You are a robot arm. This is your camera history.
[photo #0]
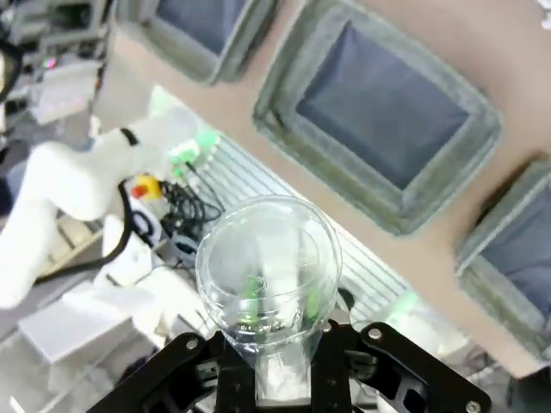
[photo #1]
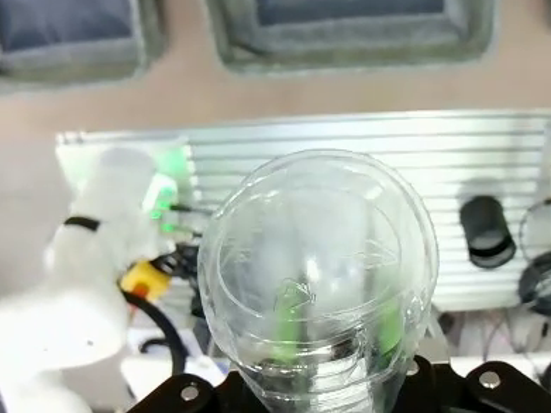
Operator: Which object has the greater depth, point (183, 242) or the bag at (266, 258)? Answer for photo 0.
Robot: Point (183, 242).
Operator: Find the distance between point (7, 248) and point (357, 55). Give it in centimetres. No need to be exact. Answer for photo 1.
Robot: Around 220 cm.
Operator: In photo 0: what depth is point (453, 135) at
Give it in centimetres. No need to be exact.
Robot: Around 37 cm.
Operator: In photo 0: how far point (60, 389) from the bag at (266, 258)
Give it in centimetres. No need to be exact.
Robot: Around 337 cm.
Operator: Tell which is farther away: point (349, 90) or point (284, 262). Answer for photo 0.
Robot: Point (349, 90).
